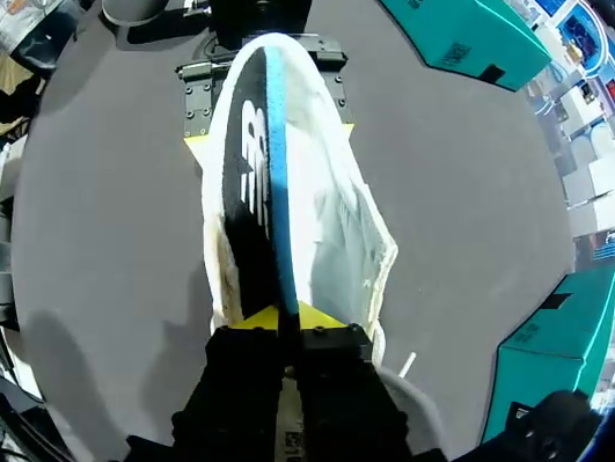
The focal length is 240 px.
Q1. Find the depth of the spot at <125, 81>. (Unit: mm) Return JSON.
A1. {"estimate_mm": 196}

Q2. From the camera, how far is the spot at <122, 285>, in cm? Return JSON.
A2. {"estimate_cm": 17.0}

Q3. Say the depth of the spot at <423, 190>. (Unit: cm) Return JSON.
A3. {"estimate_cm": 23.1}

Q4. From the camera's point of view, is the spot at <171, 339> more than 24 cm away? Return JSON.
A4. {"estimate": false}

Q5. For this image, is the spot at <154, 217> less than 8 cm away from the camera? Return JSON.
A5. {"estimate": false}

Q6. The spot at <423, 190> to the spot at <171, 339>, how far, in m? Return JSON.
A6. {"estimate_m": 0.275}

